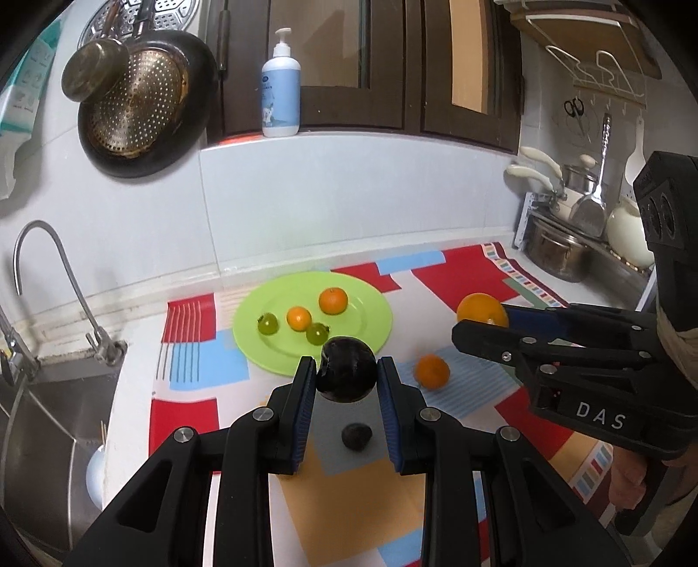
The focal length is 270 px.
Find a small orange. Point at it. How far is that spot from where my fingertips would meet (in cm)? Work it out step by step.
Where the fingertips would meet: at (345, 365), depth ≈ 13.1 cm
Small orange: at (333, 300), depth ≈ 37.7 cm
Forward = object depth − fingertip depth = 37.7 − 13.1 = 24.6 cm
Right of the fingertips ≈ -1.8 cm
Down from the fingertips ≈ -2.9 cm
Straight-line distance = √(forward² + right² + down²) = √(24.6² + (-1.8)² + (-2.9)²) = 24.8 cm
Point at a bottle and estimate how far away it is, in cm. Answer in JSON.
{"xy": [282, 70], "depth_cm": 27.5}
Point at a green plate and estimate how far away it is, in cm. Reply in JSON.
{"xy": [367, 319], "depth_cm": 37.3}
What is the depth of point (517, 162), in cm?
50.8
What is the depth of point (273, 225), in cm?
41.1
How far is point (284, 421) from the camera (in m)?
0.076
